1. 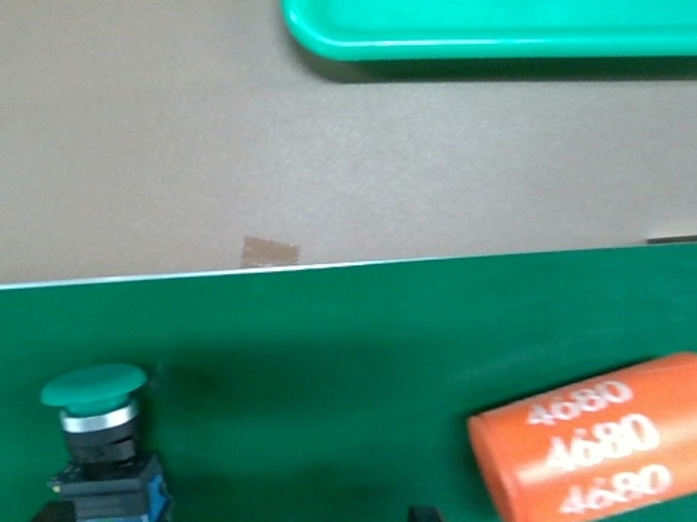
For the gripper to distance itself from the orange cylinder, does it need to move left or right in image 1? left
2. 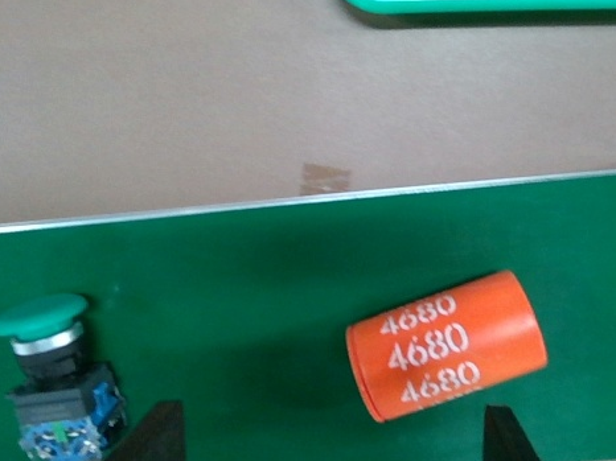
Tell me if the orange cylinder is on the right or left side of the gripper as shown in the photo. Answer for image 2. right
